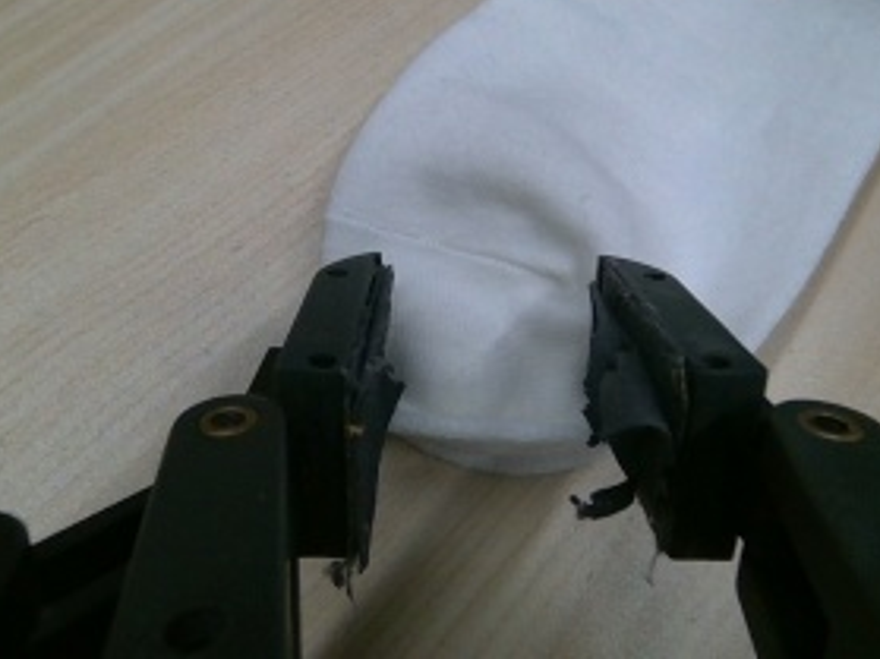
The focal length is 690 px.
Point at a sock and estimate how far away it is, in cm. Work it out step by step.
Position in the image: (641, 115)
Opposite edges: (464, 19), (806, 277)
Size in the image = √((806 - 464)² + (277 - 19)²) = 428 px
Real size ≈ 8.5 cm
Depth = focal length × real size / size in the image = 690 × 8.5 / 428 = 13.7 cm
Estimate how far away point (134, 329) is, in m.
0.113
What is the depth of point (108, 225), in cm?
12.1
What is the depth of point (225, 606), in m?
0.049
